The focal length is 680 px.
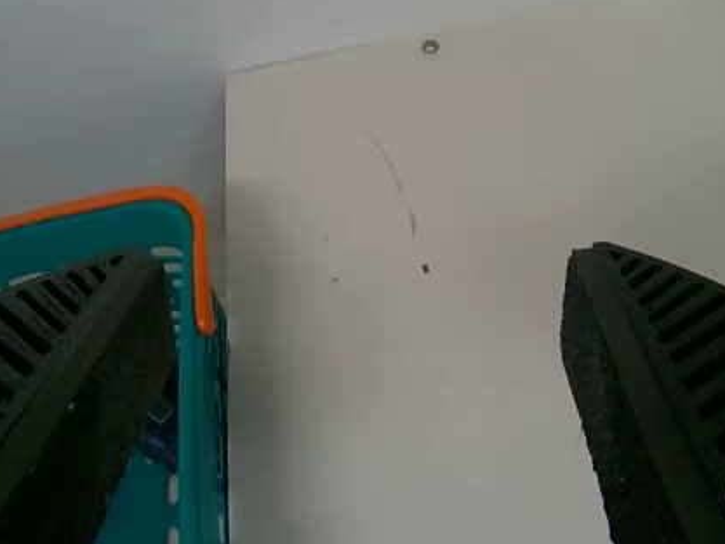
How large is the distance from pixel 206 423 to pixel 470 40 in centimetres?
35.4

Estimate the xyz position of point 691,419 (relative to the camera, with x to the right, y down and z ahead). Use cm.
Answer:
(3.9, 1.7, 7.9)

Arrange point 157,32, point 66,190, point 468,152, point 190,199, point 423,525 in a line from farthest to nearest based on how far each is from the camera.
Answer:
1. point 66,190
2. point 157,32
3. point 468,152
4. point 190,199
5. point 423,525

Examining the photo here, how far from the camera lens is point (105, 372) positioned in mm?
98

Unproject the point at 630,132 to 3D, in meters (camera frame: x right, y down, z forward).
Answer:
(0.186, -0.096, 0.452)

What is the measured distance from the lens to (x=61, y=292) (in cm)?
10.7

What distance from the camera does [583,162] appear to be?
1.466 feet

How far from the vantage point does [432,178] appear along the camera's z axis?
0.464 meters

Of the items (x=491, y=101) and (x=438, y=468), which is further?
(x=491, y=101)

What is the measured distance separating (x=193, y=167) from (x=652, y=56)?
41.7 centimetres

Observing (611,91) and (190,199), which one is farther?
(611,91)

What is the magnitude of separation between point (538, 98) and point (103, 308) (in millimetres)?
436

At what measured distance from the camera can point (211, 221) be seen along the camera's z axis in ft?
2.204

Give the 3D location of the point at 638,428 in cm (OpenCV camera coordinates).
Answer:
(3.3, 1.9, 8.1)

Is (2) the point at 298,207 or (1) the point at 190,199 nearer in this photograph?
(1) the point at 190,199

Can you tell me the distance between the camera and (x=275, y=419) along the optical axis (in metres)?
0.399

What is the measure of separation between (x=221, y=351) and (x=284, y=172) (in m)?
0.146

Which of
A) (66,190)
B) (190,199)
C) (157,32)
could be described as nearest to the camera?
(190,199)

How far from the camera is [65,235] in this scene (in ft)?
1.531

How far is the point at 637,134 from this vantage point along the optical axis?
45.0 centimetres

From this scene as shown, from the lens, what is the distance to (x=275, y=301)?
1.440 feet

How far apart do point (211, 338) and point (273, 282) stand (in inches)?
2.87

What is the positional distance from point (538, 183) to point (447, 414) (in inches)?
6.58
